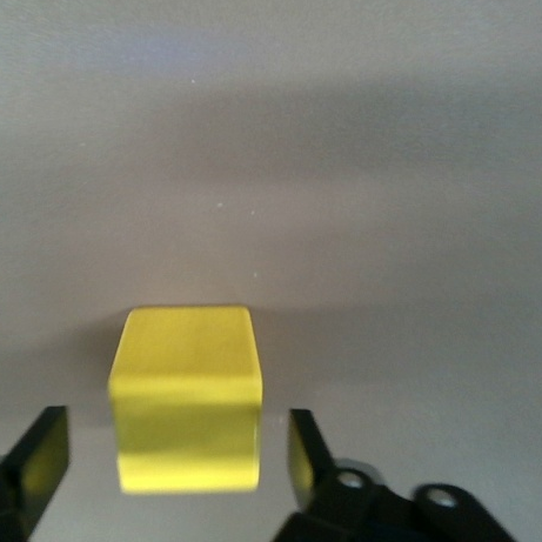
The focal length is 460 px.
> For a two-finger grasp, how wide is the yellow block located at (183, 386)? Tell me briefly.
About 0.049 m across.
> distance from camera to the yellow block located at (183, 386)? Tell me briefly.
Approximately 0.147 m.
